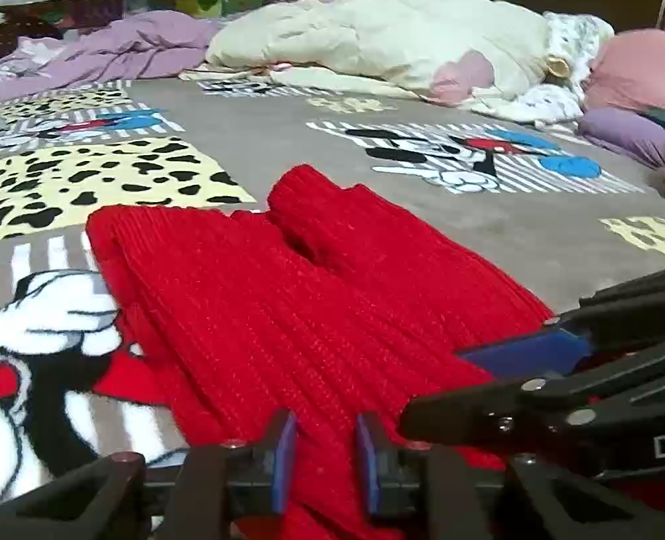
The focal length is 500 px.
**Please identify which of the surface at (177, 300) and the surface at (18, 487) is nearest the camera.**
the surface at (18, 487)

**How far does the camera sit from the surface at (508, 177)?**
509 mm

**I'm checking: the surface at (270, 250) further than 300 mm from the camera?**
no

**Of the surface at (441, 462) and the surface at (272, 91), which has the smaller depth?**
the surface at (441, 462)

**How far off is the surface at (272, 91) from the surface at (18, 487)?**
919 mm

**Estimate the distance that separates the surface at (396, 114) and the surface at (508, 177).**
319 mm

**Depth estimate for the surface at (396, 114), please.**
775 mm

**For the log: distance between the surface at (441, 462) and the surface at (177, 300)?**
120 mm

